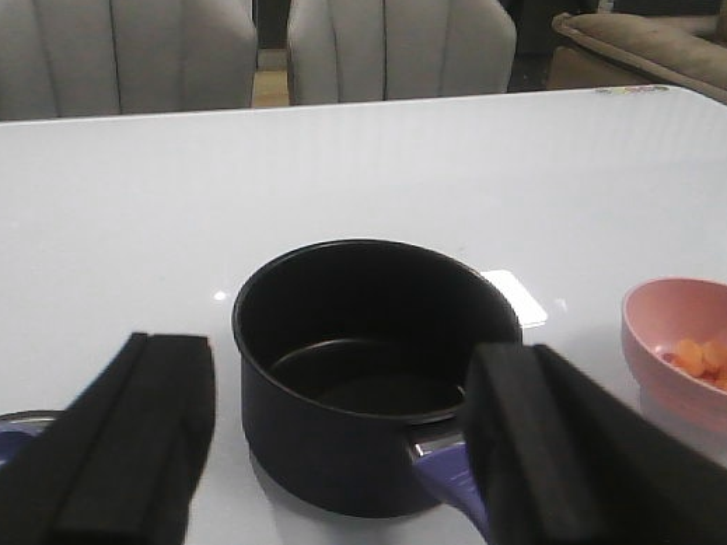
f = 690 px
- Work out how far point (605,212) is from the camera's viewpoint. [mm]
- It's 731 millimeters away.
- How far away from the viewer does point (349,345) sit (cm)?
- Roughly 50.9 centimeters.
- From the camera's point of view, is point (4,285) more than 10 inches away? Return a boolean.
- true
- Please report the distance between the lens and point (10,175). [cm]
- It's about 69.6 centimeters away.
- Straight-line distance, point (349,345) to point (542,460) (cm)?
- Around 42.2 centimeters, point to point.
